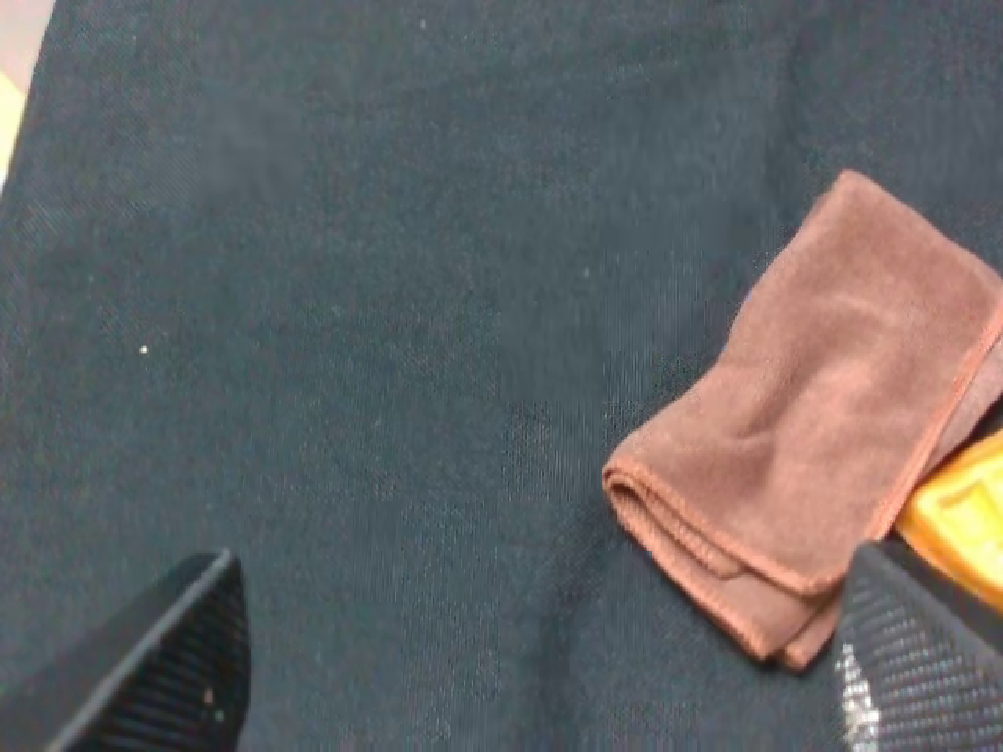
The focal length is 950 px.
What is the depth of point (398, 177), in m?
0.393
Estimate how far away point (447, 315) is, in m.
0.377
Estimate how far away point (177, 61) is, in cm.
40.6
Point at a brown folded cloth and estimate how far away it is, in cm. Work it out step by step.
Location: (823, 425)
Endpoints: (686, 591), (950, 240)
Apparent size = √((950 − 686)² + (591 − 240)²) = 439 px
Real size ≈ 16.4 cm
Distance = focal length × real size / apparent size = 950 × 16.4 / 439 = 35.5 cm
